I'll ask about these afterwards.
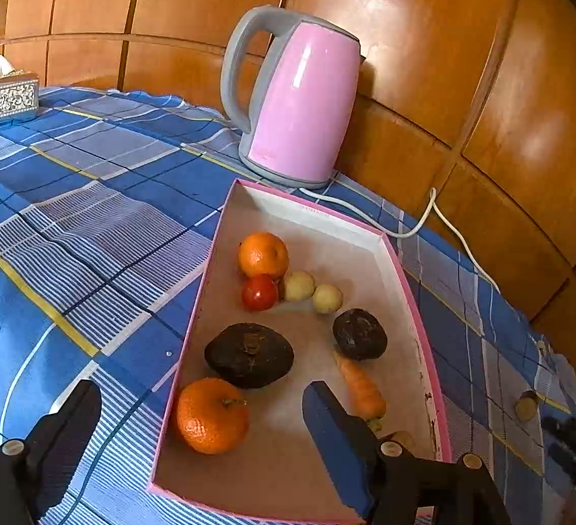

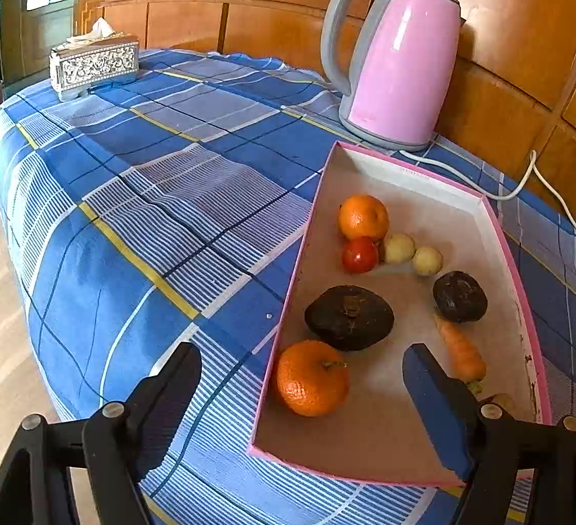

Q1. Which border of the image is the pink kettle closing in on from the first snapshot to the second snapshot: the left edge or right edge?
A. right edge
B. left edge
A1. A

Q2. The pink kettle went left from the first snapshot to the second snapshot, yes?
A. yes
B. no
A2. B

